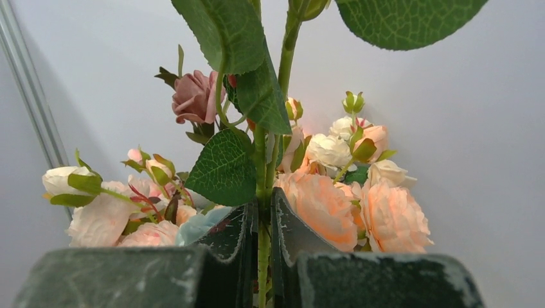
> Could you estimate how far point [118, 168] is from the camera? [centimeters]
62.8 centimeters
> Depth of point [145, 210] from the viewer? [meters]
0.213 meters
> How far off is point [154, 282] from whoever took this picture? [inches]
1.2 inches
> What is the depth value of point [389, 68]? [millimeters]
366 millimeters
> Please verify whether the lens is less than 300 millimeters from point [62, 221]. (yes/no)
no
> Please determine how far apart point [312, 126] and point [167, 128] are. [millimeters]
296 millimeters
